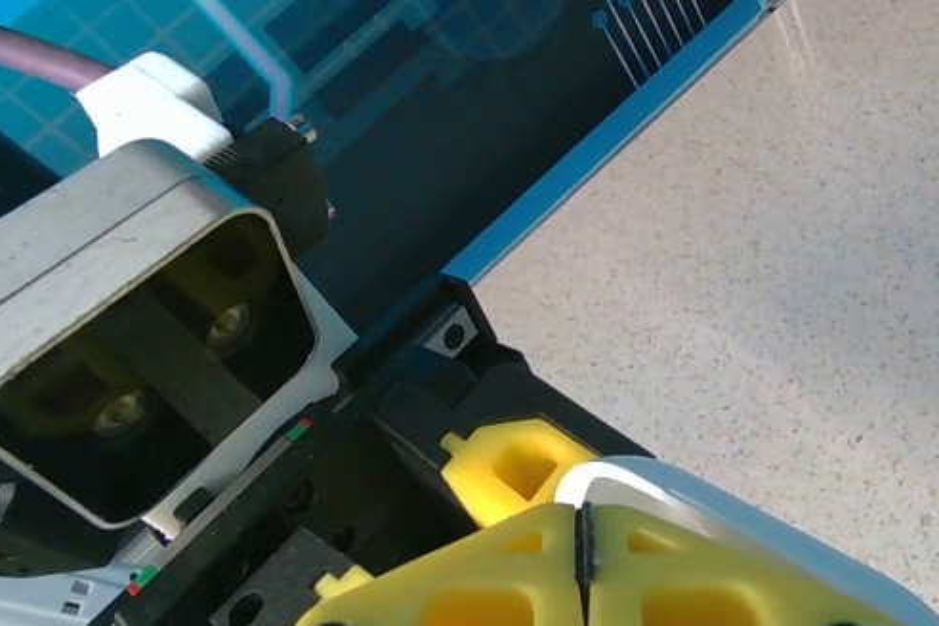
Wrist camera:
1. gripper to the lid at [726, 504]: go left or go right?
Right, as far as I can tell.
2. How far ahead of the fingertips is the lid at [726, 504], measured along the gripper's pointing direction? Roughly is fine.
It's 0.01 metres.
